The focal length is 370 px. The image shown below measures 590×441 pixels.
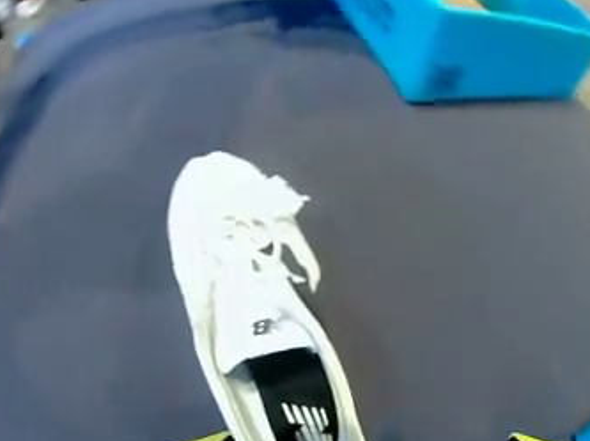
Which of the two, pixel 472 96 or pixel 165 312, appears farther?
pixel 472 96

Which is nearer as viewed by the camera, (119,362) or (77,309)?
(119,362)

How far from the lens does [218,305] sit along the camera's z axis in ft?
0.703

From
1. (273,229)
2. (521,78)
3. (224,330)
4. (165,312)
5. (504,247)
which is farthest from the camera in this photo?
(521,78)

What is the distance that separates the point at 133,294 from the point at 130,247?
50mm

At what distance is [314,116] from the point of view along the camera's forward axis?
417 mm

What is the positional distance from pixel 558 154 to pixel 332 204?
318mm

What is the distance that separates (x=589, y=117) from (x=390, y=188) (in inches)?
15.76

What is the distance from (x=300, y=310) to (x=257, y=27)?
1.550 ft

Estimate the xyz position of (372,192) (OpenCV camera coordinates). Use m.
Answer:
(0.075, -0.029, 0.363)

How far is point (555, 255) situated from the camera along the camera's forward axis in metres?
0.326

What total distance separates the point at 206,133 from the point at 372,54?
0.251 m

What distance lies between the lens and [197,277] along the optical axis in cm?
22.8

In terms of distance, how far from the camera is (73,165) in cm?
40.2

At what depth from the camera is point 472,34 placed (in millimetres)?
338

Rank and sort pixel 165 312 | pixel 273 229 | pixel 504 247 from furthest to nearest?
pixel 504 247
pixel 165 312
pixel 273 229

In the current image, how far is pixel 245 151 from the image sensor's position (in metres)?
0.393

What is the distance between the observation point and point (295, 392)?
0.238m

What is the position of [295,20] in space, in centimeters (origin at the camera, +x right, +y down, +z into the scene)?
(-1.6, -31.7, 53.0)

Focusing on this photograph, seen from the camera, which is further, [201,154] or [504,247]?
[201,154]

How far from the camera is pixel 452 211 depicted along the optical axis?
0.352 metres

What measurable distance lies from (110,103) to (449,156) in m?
0.437

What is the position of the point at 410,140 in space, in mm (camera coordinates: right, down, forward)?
(123, -93, 398)
